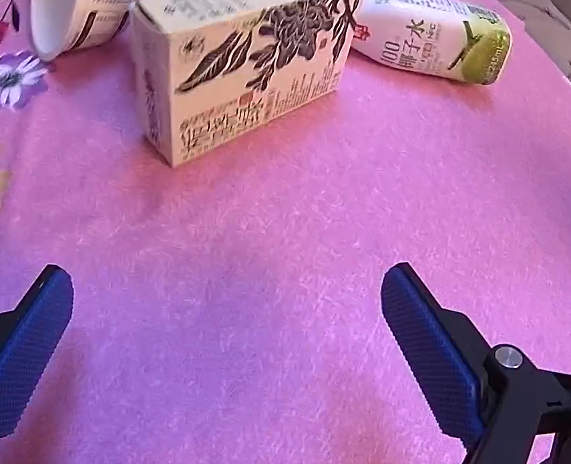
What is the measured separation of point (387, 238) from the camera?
0.604ft

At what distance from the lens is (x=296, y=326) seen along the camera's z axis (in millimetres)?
154

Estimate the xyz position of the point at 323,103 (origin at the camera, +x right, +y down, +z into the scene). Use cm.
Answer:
(2.3, -7.3, 22.9)

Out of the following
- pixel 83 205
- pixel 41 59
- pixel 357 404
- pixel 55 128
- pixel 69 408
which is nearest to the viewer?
pixel 69 408

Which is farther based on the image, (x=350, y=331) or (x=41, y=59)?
(x=41, y=59)

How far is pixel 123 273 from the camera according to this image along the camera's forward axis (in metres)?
0.15

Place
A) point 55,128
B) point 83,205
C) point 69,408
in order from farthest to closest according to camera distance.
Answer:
point 55,128 > point 83,205 > point 69,408

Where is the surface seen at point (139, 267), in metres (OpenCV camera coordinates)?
(-0.056, 0.015, 0.153)

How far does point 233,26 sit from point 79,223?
0.10 meters

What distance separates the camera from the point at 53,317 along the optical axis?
94 mm

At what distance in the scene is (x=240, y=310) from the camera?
15.3 cm

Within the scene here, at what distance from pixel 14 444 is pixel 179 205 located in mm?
120

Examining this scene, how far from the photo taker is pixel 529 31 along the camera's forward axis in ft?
3.68

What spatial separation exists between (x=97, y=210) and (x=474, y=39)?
0.25 meters

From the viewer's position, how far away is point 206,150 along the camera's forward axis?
18.9 centimetres

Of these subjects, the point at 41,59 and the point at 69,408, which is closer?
the point at 69,408

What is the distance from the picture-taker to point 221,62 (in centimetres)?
15.3

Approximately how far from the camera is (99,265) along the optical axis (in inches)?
5.90

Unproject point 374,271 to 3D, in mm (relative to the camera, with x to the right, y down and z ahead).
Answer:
(38, 18, 173)

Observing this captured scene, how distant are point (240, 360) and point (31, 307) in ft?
0.26

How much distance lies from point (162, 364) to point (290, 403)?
4.6cm

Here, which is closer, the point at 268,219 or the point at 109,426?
the point at 109,426

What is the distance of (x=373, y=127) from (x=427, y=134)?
36 mm
